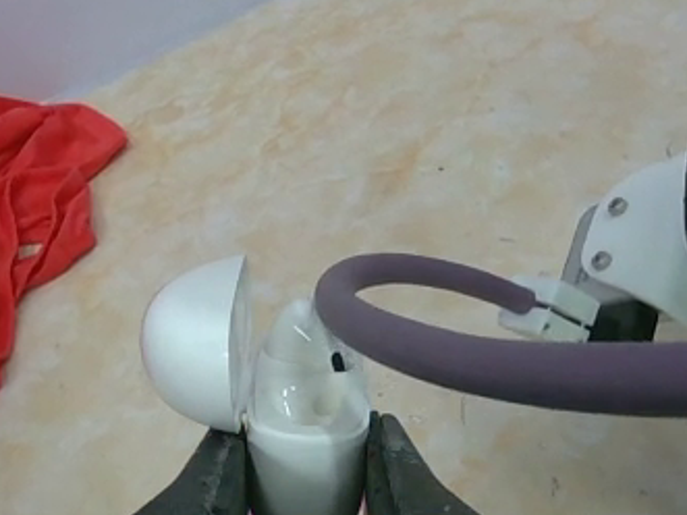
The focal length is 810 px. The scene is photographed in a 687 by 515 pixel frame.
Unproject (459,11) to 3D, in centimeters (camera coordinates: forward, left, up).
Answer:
(59.0, -8.1, 17.1)

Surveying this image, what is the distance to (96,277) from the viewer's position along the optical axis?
48.9 centimetres

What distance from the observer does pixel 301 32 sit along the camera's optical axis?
0.625 meters

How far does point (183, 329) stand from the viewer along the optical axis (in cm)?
12.9

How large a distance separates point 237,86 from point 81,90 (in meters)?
0.142

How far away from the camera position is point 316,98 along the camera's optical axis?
1.837ft

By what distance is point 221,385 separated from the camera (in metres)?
0.123

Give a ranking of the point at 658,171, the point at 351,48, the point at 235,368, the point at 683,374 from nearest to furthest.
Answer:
1. the point at 683,374
2. the point at 235,368
3. the point at 658,171
4. the point at 351,48

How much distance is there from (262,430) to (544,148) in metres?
0.382

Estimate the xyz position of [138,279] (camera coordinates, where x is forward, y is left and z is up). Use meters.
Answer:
(0.478, 0.122, -0.013)

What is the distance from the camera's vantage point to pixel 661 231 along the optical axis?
222mm

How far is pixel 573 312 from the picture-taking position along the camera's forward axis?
0.726 ft

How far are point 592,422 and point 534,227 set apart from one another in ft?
0.398

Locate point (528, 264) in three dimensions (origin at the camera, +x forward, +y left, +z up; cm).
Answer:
(41.6, -9.3, -0.4)

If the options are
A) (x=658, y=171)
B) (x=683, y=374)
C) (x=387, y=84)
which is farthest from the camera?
(x=387, y=84)

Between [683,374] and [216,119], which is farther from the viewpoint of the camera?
[216,119]

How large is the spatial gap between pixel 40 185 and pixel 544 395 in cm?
51.5

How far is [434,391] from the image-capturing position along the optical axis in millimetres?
375

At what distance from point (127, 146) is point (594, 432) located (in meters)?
0.382

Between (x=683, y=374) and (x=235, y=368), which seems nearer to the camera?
(x=683, y=374)

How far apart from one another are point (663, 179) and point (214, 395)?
16.2 centimetres

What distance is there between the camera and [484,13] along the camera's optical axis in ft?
1.901

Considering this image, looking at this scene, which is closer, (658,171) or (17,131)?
(658,171)
